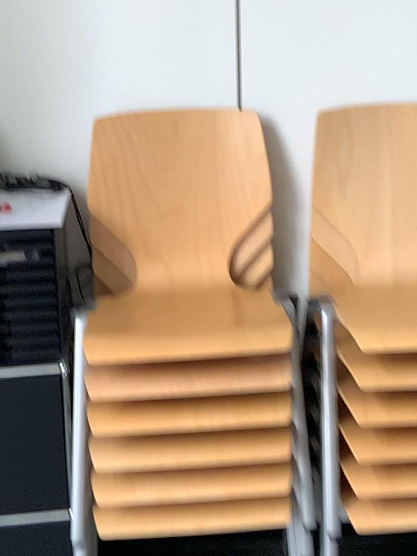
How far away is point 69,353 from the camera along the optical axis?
210cm

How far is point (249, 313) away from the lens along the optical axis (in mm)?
2084

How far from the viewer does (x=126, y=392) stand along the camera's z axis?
1883 millimetres

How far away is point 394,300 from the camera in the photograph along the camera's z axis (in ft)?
6.92

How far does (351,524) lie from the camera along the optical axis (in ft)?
6.75

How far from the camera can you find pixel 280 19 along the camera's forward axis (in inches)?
85.1

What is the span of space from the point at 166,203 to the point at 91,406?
54cm

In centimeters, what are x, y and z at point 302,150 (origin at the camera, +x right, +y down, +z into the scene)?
(23, -31, 224)

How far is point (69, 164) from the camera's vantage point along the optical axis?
2.27 meters

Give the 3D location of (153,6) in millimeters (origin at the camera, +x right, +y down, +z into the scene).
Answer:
(-131, -638, 2155)

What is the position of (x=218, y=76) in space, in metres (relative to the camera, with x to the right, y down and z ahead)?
(0.02, -0.48, 2.21)

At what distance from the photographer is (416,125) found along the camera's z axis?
2186 millimetres

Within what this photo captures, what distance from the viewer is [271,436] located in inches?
76.1
